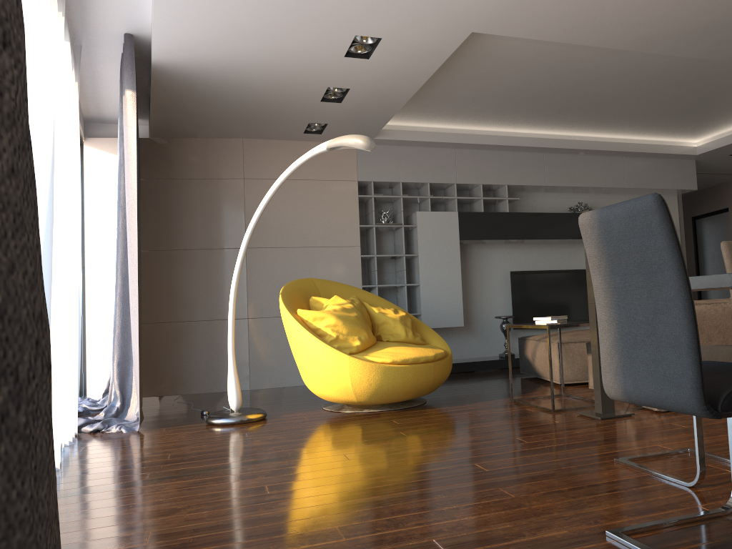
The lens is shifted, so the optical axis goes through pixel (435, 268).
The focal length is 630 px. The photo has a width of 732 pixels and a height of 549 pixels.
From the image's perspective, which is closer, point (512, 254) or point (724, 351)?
point (724, 351)

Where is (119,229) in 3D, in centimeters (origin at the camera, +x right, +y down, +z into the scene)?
(-226, -27, 449)

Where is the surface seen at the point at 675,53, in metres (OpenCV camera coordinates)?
(1.78, -1.59, 4.65)

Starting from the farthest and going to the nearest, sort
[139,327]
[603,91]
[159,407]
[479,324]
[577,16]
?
[479,324] > [603,91] > [159,407] > [139,327] > [577,16]

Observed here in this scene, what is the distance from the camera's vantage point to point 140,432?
13.3ft

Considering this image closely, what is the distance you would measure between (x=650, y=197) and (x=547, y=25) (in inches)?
113

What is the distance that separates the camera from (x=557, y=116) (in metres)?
6.70

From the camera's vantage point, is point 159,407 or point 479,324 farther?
point 479,324

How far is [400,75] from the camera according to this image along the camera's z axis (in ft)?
15.8

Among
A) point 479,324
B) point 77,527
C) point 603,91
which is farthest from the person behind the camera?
point 479,324

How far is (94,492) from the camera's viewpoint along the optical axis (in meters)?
2.64

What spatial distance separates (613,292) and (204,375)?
5.16 m

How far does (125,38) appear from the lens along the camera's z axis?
4307mm

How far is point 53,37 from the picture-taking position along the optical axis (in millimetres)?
3140

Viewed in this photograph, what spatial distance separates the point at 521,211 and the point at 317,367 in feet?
13.9

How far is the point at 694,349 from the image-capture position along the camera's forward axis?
1545 mm

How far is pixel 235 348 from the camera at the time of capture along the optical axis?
6.13 m

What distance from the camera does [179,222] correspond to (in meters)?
6.12

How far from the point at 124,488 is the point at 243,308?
358 cm

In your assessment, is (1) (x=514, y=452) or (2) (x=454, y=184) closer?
(1) (x=514, y=452)

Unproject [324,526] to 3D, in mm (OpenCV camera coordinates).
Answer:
(-368, 854, 2079)

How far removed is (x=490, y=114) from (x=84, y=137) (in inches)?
158

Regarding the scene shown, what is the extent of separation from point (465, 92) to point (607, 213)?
171 inches
